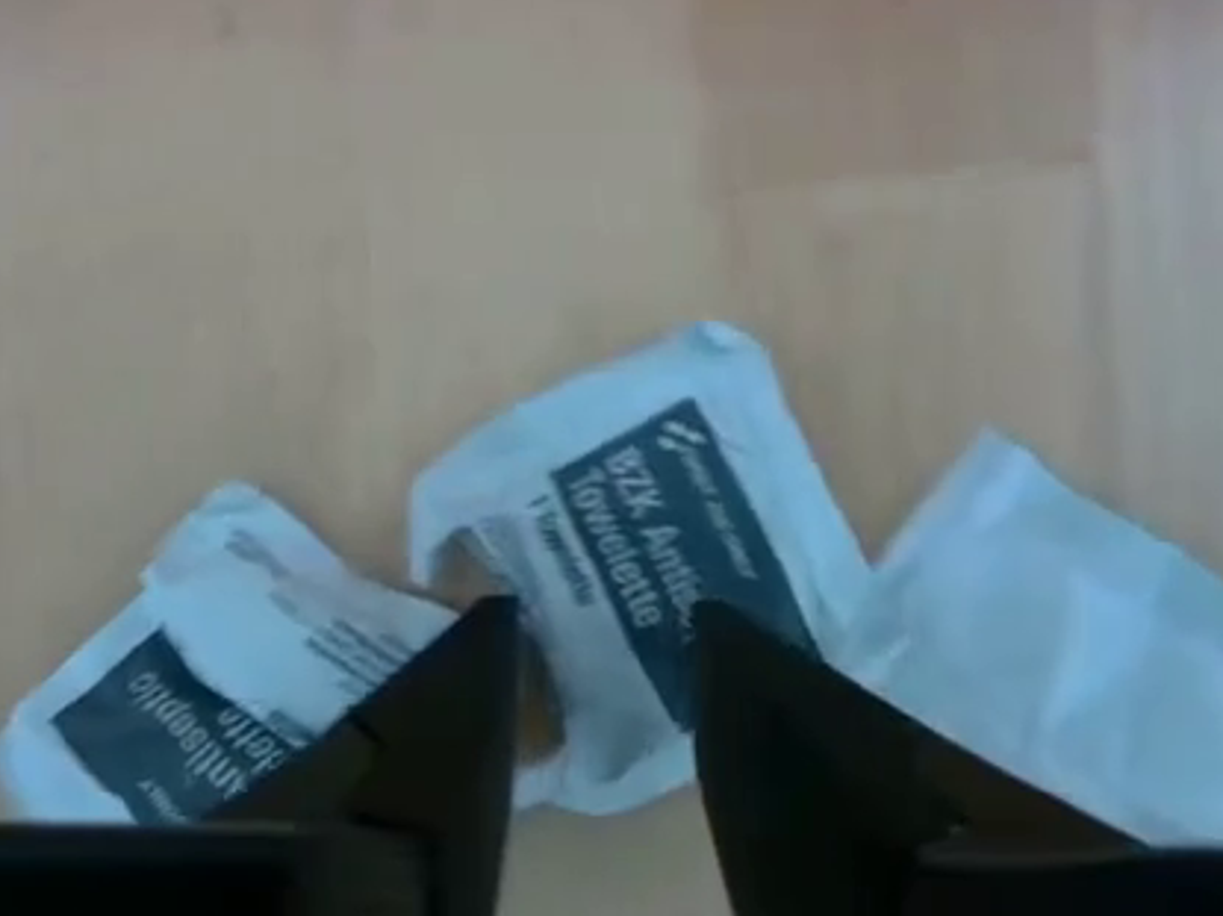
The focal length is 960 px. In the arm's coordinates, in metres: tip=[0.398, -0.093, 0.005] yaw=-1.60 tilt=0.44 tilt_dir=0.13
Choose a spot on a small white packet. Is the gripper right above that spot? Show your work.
Small white packet: at (635, 499)
Going straight down, the gripper lands at: (602, 646)
Gap right in the picture ≈ 0.003 m
Gap up in the picture ≈ 0.018 m
Picture right, in the arm's axes = (cos(yaw), sin(yaw)) = (cos(-1.60), sin(-1.60)) = (-0.029, -1.000)
Picture up, in the arm's axes = (-sin(yaw), cos(yaw)) = (1.000, -0.029)
Move = gap right × picture right + gap up × picture up = 0.003 × (-0.029, -1.000) + 0.018 × (1.000, -0.029) = (0.018, -0.004) m
Goal = tip + move = (0.398, -0.093) + (0.018, -0.004) = (0.416, -0.097) m
Length of the move = √(0.018² + (-0.004)²) = 0.018 m
Lined up (within 0.02 m)? 0.018 < 0.02, so yes
